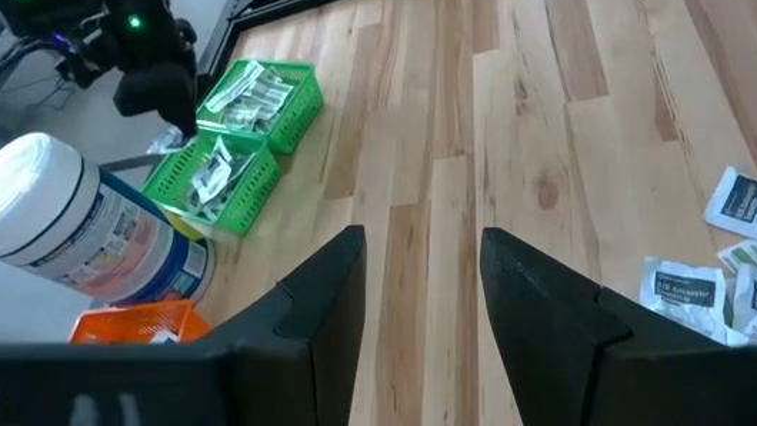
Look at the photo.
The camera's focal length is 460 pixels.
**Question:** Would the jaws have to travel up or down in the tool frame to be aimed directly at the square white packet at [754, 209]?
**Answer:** In the gripper frame, pointing straight at the square white packet at [754, 209] requires the gripper to move down.

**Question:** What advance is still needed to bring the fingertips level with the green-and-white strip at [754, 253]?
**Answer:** Still 18.6 centimeters.

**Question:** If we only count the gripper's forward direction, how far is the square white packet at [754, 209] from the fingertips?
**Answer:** The square white packet at [754, 209] is 20.9 centimeters ahead.

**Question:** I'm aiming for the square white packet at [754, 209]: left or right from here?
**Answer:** Right, that's it.

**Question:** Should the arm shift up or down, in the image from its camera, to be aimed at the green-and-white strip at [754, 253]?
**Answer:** Down, toward the green-and-white strip at [754, 253].

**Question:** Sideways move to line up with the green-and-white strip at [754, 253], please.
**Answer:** Should be 24.6 centimeters to the right.

